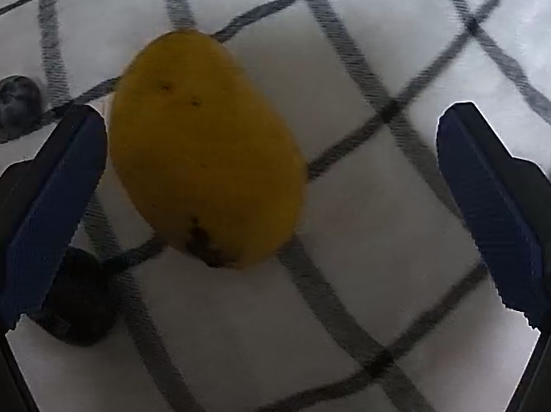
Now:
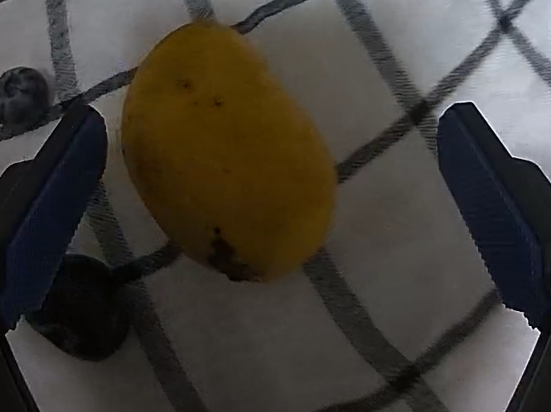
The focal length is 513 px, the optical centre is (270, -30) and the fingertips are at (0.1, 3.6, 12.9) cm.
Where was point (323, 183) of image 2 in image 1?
[293, 177]
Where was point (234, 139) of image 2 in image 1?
[210, 137]
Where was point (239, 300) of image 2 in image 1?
[218, 288]
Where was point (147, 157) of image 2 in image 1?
[131, 155]
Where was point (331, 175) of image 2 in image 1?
[302, 171]
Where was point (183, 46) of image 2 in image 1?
[164, 52]
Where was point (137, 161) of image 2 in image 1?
[122, 159]
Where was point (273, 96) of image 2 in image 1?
[247, 97]
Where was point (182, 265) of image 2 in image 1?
[167, 256]
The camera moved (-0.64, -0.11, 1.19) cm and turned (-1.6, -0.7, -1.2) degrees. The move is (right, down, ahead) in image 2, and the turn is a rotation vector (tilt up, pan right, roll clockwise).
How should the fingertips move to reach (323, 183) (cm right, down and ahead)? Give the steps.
Match in image 1: (293, 177)
Lens distortion: too large to triangulate
Depth by eye ~ 11.3 cm
Right of the camera ~ 1.2 cm
Down from the camera ~ 5.0 cm
Offset = (right, down, depth) - fingertips = (1.2, 5.0, 11.3) - (0.1, 3.6, 12.9) = (1.1, 1.4, -1.6) cm
Between the fingers? yes
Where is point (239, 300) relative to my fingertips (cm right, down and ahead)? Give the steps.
Match in image 1: (218, 288)
Lens distortion: too large to triangulate
Depth by eye ~ 11.8 cm
Right of the camera ~ -0.9 cm
Down from the camera ~ 9.0 cm
Offset = (right, down, depth) - fingertips = (-0.9, 9.0, 11.8) - (0.1, 3.6, 12.9) = (-1.0, 5.4, -1.1) cm
Between the fingers? no
